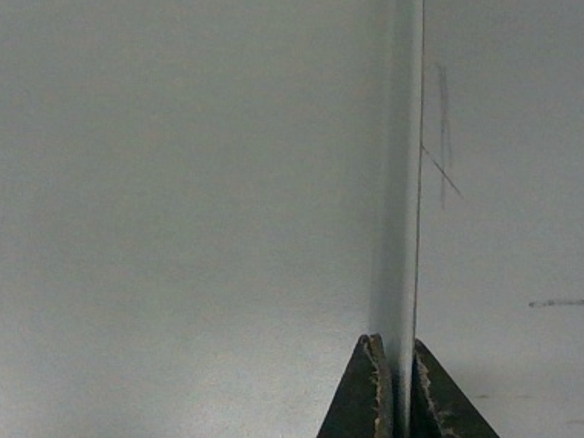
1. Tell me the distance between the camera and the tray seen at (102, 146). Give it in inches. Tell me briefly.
5.9 inches, roughly.
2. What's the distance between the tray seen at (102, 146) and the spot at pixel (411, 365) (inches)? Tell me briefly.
Somewhere around 3.8 inches.
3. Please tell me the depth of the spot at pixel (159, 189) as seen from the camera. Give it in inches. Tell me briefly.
Around 5.4 inches.
